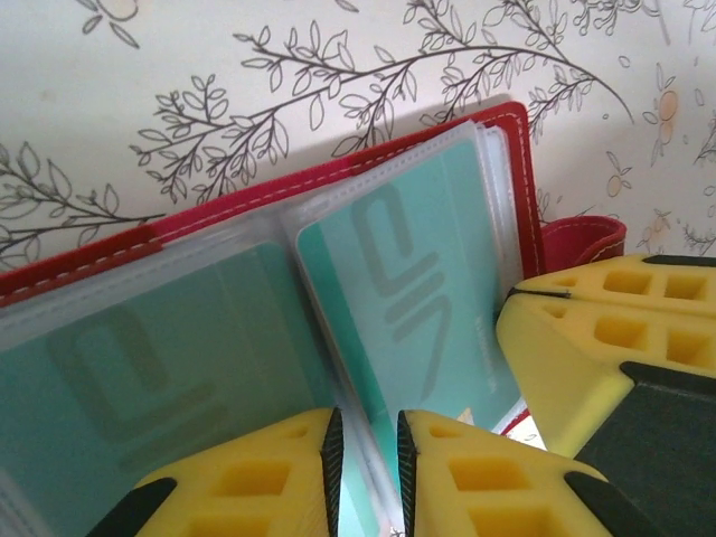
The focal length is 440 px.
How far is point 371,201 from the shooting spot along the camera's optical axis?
0.301 ft

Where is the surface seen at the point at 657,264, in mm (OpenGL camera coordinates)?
(77, 1, -113)

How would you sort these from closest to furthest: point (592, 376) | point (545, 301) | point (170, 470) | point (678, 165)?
point (170, 470), point (592, 376), point (545, 301), point (678, 165)

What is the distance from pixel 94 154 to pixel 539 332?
0.331 feet

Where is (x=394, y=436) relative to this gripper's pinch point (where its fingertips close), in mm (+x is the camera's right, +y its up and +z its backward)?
(6, -7, -12)

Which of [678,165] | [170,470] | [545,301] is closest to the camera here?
[170,470]

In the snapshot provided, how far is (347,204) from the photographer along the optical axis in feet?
0.291

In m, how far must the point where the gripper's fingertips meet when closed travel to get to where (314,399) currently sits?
0.013

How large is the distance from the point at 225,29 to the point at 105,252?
0.154ft

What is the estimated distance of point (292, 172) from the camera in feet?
0.308

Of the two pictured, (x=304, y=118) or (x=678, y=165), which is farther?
(x=678, y=165)

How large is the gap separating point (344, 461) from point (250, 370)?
35 millimetres

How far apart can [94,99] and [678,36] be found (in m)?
0.193

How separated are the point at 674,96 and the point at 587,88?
5.6 centimetres

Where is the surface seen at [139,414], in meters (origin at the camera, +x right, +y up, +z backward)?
(-0.039, -0.025, -0.076)

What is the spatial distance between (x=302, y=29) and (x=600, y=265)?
0.315ft

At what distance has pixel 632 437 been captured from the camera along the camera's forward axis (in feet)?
0.292

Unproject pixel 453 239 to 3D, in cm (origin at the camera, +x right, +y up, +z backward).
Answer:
(2.3, 0.7, -10.9)

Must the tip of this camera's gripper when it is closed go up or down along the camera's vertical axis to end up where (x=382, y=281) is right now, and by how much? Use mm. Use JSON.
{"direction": "up", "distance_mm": 32}

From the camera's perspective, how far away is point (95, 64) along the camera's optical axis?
72 millimetres

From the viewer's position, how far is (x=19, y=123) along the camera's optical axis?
6.9 centimetres

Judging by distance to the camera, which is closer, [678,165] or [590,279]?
[590,279]

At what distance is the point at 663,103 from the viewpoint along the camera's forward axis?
0.164 m

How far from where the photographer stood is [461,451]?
71 millimetres

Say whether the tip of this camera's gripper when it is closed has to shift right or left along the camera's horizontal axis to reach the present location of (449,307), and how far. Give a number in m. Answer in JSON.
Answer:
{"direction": "right", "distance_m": 0.020}

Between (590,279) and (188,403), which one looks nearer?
(188,403)

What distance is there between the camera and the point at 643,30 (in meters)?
0.149
